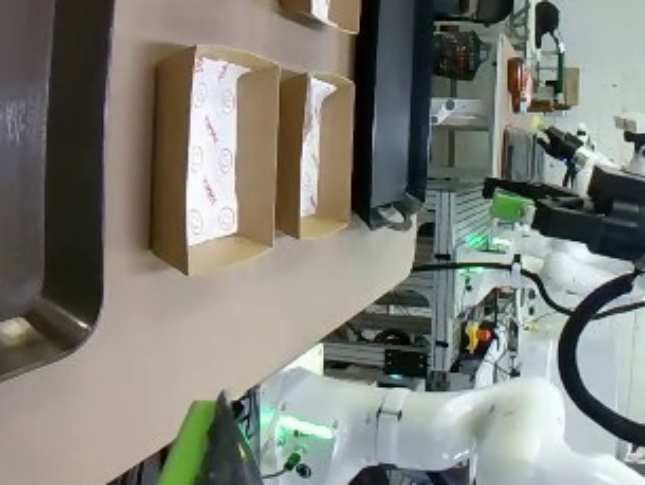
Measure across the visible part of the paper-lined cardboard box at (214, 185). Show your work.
Actual span ≈ 15.8 cm
Endpoints: (211, 273), (219, 48)
Apparent span = √((219 - 211)² + (273 - 48)²) = 225 px
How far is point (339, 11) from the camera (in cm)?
78.2
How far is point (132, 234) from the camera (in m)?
0.438
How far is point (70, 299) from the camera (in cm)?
35.4
